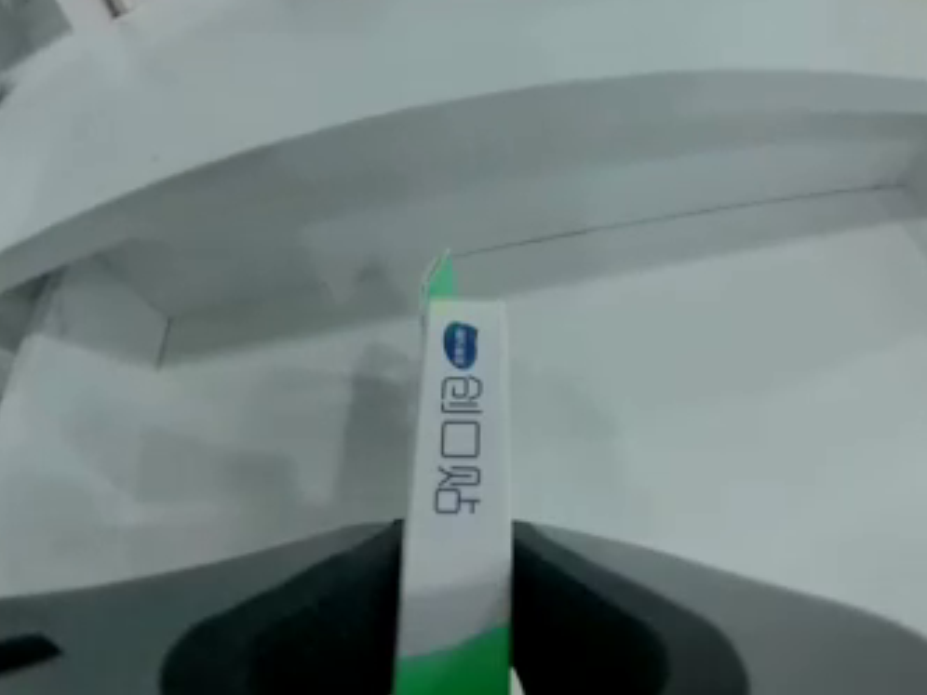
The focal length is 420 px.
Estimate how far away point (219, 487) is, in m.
0.181
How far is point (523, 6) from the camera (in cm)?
12.7
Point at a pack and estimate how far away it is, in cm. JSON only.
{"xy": [459, 464], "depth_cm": 9.8}
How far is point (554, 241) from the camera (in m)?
0.225
